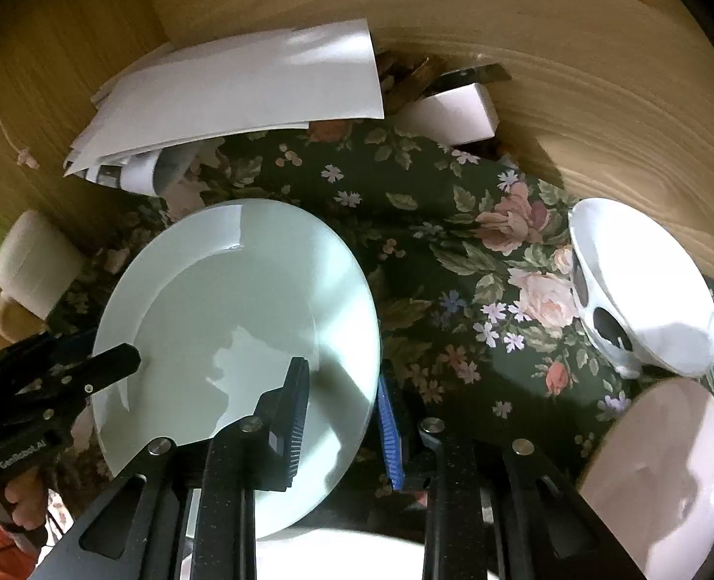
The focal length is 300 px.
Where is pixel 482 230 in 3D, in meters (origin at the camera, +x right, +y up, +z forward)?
(0.082, 0.039, 0.182)

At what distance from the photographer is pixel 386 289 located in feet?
0.62

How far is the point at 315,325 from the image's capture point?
133mm

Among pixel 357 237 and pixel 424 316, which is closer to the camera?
pixel 424 316

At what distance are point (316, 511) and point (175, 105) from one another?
0.750 feet

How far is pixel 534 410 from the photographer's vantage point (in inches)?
5.25

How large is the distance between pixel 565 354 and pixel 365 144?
165mm

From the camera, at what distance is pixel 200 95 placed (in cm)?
11.8

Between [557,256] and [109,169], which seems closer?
[109,169]

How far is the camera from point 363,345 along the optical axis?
11.5cm

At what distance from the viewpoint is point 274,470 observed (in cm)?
6.4

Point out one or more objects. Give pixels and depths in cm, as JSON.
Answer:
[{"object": "pale green plate", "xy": [229, 314], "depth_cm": 14.2}]

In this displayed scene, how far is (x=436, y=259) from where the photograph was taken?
0.19 metres

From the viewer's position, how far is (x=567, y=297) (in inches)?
6.56

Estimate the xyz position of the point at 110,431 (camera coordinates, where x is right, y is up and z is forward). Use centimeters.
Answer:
(-14.2, -8.3, 11.5)

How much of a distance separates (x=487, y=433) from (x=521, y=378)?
1.42 inches

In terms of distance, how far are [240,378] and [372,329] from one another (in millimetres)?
69

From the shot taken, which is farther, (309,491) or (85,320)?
(85,320)
